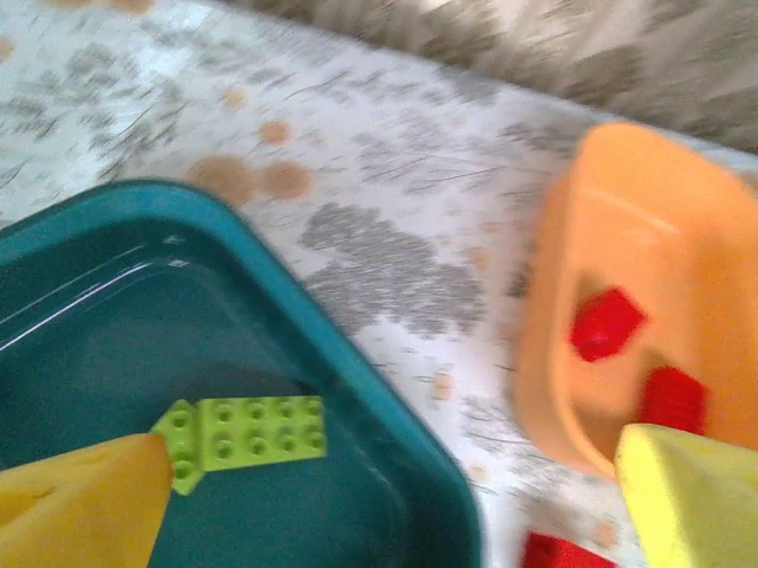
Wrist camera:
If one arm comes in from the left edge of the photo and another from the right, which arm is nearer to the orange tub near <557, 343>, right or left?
Right.
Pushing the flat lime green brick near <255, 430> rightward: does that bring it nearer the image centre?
Yes.
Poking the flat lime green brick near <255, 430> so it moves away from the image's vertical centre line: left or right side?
Right.
